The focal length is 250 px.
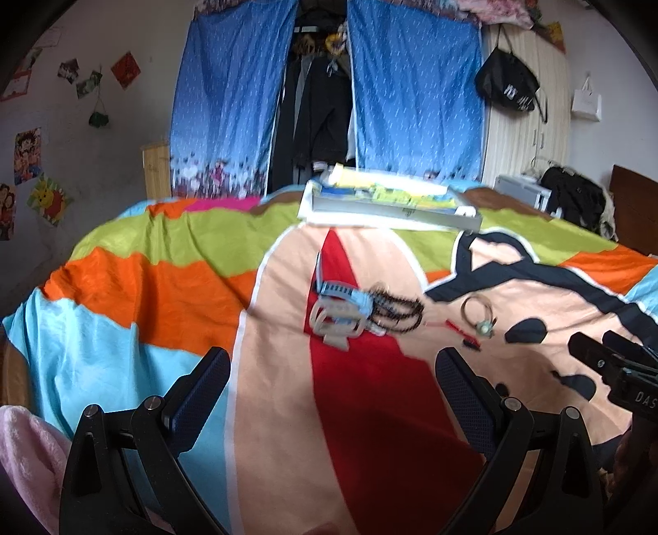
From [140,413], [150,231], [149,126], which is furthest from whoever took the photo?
[149,126]

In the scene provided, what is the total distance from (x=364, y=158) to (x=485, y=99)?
760 mm

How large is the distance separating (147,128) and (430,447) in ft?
9.314

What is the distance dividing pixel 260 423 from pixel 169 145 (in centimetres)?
141.7

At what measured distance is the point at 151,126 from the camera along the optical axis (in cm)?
166.5

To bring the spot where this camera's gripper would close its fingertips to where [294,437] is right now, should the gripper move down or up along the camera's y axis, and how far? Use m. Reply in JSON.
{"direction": "down", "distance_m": 0.095}

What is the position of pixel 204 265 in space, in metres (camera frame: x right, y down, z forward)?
(-0.202, -0.019, 0.370)

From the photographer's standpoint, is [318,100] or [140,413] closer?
[140,413]

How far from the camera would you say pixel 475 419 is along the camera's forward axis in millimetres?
66

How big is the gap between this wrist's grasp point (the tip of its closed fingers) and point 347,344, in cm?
17.5

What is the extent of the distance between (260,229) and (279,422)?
348 millimetres

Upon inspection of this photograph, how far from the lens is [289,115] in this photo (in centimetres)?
99.9

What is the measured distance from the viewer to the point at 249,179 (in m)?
1.127

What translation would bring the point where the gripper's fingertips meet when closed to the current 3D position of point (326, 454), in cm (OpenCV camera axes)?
(-0.3, 10.2, 3.0)

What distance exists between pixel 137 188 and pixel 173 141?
1.313 m

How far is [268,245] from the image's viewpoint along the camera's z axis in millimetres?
403

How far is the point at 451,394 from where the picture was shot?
86 millimetres

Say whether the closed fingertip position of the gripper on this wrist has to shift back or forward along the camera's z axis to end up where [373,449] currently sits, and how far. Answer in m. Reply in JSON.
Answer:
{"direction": "forward", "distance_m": 0.033}

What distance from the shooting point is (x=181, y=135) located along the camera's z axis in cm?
101.1

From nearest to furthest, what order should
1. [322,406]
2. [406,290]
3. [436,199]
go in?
[322,406], [406,290], [436,199]

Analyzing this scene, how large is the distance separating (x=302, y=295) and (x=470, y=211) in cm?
35.9

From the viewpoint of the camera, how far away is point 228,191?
1.177 m

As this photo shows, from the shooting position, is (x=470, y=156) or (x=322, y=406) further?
(x=470, y=156)

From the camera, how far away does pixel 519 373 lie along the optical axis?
22.9 centimetres

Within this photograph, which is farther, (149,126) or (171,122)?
(149,126)

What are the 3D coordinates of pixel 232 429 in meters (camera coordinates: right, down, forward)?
(-0.082, 0.127, 0.172)

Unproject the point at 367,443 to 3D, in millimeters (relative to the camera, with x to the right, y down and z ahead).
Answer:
(30, 132, 168)
